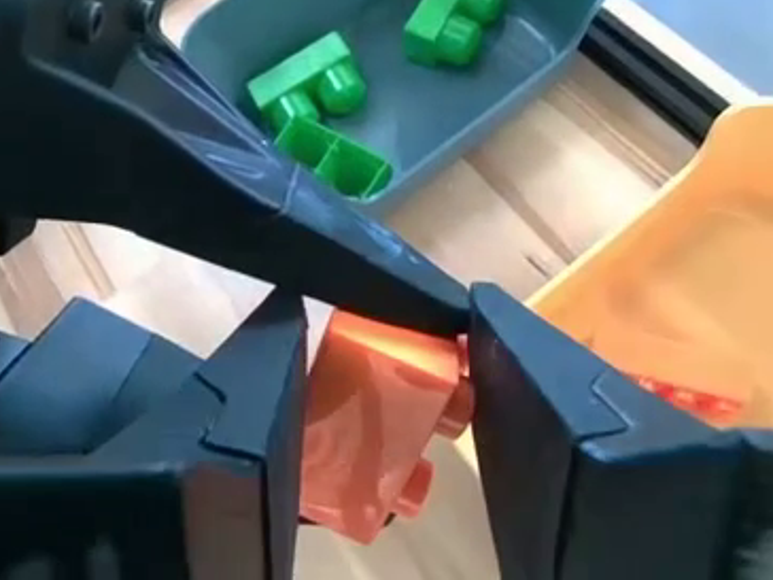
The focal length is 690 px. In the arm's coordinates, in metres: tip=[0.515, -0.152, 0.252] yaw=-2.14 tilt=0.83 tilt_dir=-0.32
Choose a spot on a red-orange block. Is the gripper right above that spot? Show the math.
Red-orange block: pixel (370, 415)
Where the gripper would land: (378, 316)
Error right in the picture ≈ -0.001 m
Error up in the picture ≈ -0.016 m
Picture right, in the arm's axes = (cos(yaw), sin(yaw)) = (cos(-2.14), sin(-2.14)) = (-0.539, -0.842)
Picture up, in the arm's axes = (-sin(yaw), cos(yaw)) = (0.842, -0.539)
Move = error right × picture right + error up × picture up = -0.001 × (-0.539, -0.842) + (-0.016) × (0.842, -0.539) = (-0.013, 0.009) m
Goal = tip + move = (0.515, -0.152) + (-0.013, 0.009) = (0.502, -0.143) m
Distance to move = √((-0.013)² + 0.009²) = 0.016 m
Lined up (within 0.02 m)? 0.016 < 0.02, so yes
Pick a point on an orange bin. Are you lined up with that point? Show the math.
Orange bin: pixel (767, 304)
Where the gripper would land: (378, 316)
Error right in the picture ≈ 0.143 m
Error up in the picture ≈ 0.063 m
Picture right, in the arm's axes = (cos(yaw), sin(yaw)) = (cos(-2.14), sin(-2.14)) = (-0.539, -0.842)
Picture up, in the arm's axes = (-sin(yaw), cos(yaw)) = (0.842, -0.539)
Move = error right × picture right + error up × picture up = 0.143 × (-0.539, -0.842) + 0.063 × (0.842, -0.539) = (-0.024, -0.154) m
Goal = tip + move = (0.515, -0.152) + (-0.024, -0.154) = (0.491, -0.306) m
Distance to move = √((-0.024)² + (-0.154)²) = 0.156 m
Lined up (within 0.02 m)? 0.156 ≥ 0.02, so no
